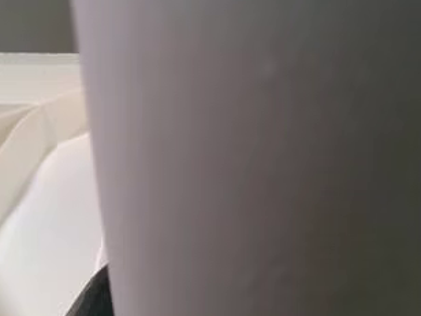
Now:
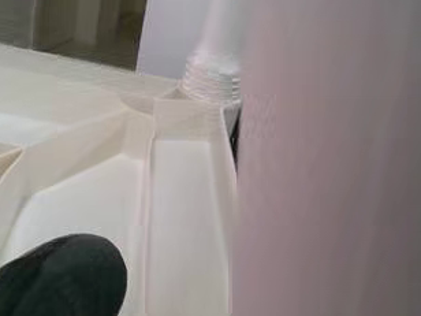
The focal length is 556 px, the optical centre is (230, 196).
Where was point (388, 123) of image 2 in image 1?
out of view
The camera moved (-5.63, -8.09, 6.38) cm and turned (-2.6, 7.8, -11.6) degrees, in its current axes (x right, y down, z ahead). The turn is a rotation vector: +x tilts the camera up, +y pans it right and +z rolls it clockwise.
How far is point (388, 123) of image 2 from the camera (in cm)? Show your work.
In image 1: out of view, so can't triangulate
Estimated depth ≈ 4.0 cm
